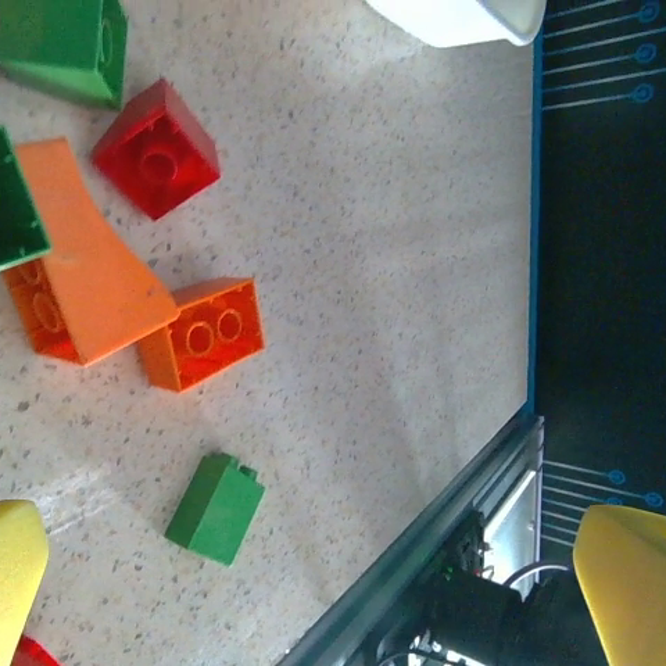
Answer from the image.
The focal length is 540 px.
The vertical direction in the picture that takes the red lego @ [157, 153] to the green curved brick @ [61, 47] is up.
Horizontal side of the fingertips where the red lego @ [157, 153] appears: left
On the horizontal axis of the image, the green curved brick @ [61, 47] is positioned relative to the gripper on the left.
